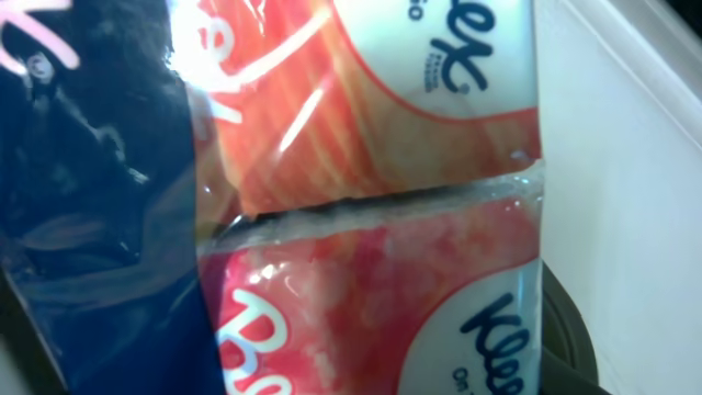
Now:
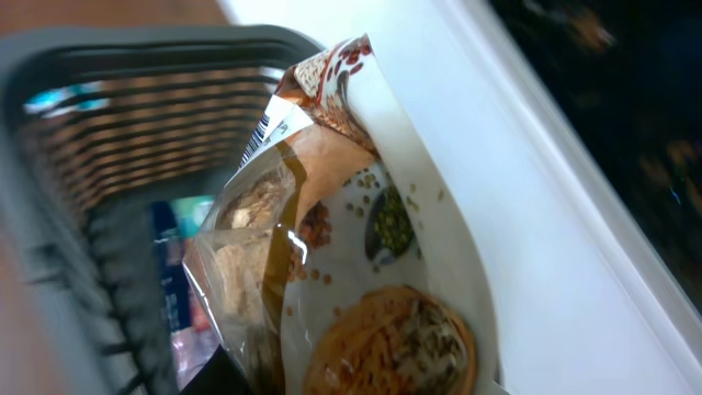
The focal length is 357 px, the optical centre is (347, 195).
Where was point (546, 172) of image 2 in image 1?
[636, 75]
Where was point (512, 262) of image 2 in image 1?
[591, 204]
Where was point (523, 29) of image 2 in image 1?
out of view
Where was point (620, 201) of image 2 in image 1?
out of view
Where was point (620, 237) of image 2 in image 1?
out of view
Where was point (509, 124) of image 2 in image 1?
[573, 17]
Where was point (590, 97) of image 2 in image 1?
out of view
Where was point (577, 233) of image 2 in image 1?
[689, 153]
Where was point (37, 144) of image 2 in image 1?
out of view
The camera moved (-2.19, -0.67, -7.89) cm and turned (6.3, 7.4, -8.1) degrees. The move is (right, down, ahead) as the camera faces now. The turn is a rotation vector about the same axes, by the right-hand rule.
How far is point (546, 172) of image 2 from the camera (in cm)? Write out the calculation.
Match in image 1: (636, 75)
Lens distortion: small
Corrected for the turn = (636, 75) rotated by (-6.3, -7.4, 8.1) degrees = (571, 160)
Shift in x = 571 − 546 = 25 px
Pixels from centre = 571 − 347 = 224 px
Depth = (focal length × move right − pixels from centre × move ahead) ÷ shift = (357 × (-2.19) − 224 × (-7.89)) ÷ 25 = (-781.83 − (-1767.36)) ÷ 25 = 985.53 ÷ 25 = 39.4 cm
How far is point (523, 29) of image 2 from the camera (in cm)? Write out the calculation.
Match in image 1: out of view, so can't triangulate
Depth by eye ≈ 40.3 cm
